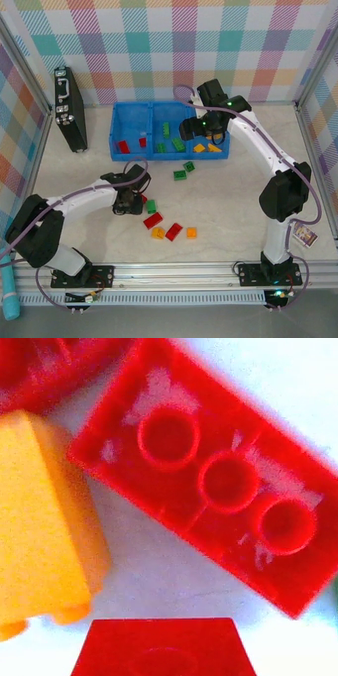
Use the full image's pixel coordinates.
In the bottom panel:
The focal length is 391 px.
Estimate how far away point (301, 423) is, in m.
0.10
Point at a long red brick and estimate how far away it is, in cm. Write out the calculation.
Location: (226, 494)
Endpoints: (181, 536), (269, 415)
Size in pixels = sqrt((269 - 181)^2 + (536 - 415)^2) = 150 px
Physical size ≈ 3.1 cm
Distance = focal length * physical size / size in pixels = 391 * 3.1 / 150 = 8.1 cm
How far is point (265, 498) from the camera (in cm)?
8.7
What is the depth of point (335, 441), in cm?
10.2
